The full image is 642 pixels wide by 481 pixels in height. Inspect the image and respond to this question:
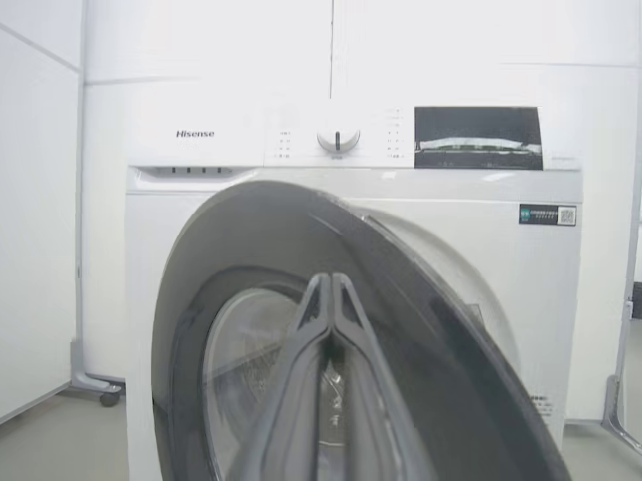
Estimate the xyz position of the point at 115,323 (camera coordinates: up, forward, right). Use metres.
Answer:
(-0.287, 1.137, -0.708)

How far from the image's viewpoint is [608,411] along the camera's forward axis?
1.006m

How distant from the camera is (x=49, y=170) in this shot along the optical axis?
0.999 metres

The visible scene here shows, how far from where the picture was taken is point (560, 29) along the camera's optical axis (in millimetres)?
917

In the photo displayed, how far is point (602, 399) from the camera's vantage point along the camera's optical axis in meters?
1.011

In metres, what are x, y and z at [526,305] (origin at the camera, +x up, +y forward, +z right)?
(-0.079, 0.390, 0.247)

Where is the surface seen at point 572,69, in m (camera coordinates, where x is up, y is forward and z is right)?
(0.509, 0.925, 0.747)

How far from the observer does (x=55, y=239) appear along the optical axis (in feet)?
3.442

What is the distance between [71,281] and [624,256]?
5.937 feet

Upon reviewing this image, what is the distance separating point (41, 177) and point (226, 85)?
627mm

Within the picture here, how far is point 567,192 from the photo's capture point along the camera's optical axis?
0.381 metres

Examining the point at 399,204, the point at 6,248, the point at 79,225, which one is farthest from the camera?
the point at 79,225

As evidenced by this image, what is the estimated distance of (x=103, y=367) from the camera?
3.788ft

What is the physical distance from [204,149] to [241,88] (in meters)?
0.728

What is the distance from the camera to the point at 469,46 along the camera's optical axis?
0.945 m

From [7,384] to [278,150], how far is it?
1.118 m

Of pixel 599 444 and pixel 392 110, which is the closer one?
pixel 392 110

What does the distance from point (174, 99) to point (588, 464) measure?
1.693m

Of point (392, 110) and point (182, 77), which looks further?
point (182, 77)

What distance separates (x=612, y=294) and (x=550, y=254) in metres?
0.893

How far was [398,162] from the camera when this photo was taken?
402 millimetres

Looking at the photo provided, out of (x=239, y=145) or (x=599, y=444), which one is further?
(x=599, y=444)

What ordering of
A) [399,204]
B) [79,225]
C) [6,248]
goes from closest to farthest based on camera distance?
1. [399,204]
2. [6,248]
3. [79,225]
